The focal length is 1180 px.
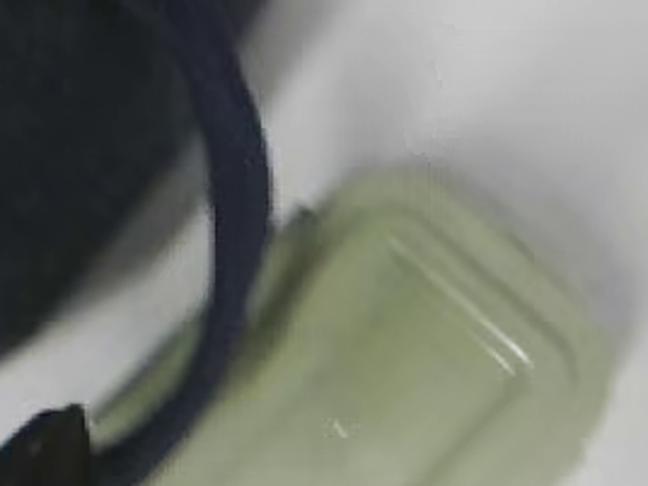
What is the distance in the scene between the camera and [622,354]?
36.7cm

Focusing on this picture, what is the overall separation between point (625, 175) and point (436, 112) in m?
0.064

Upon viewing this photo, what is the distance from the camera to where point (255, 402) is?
313 millimetres

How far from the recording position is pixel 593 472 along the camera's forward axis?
0.363 m

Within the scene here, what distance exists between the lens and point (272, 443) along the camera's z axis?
0.310 metres

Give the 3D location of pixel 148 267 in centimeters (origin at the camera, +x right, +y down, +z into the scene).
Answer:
(-5.4, 0.8, 37.3)

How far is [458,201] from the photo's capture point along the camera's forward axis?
0.322 metres

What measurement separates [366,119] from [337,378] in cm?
10.3

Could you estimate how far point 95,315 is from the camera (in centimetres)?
37.3

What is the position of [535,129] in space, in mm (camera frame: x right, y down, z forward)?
(68, -37, 378)

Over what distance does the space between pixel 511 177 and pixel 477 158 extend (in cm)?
1.2

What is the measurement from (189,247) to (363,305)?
79 millimetres

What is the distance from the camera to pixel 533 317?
31.4 cm

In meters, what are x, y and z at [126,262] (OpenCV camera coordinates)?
(-0.061, 0.006, 0.373)

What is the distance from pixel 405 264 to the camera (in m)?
0.315

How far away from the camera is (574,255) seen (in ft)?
1.221

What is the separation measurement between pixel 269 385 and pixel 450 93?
123mm
